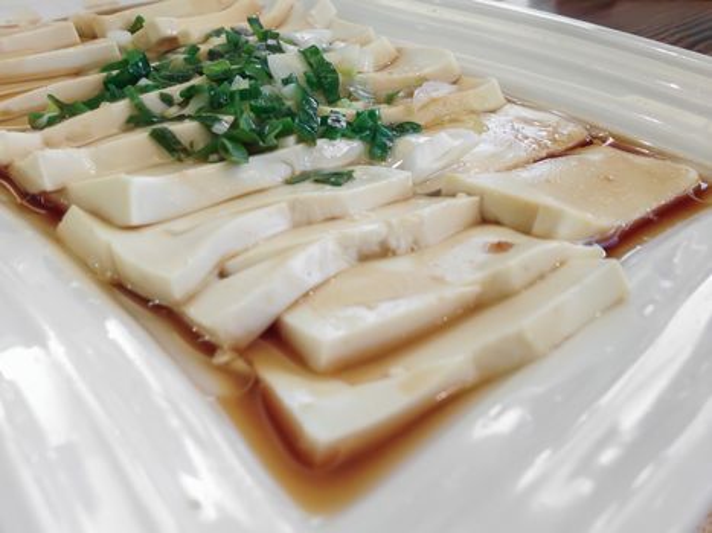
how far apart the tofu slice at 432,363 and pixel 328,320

2.0 centimeters.

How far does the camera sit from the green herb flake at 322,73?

26.7 centimeters.

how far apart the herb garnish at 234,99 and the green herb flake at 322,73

2.9 centimeters.

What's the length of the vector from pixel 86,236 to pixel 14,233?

1.6 centimeters.

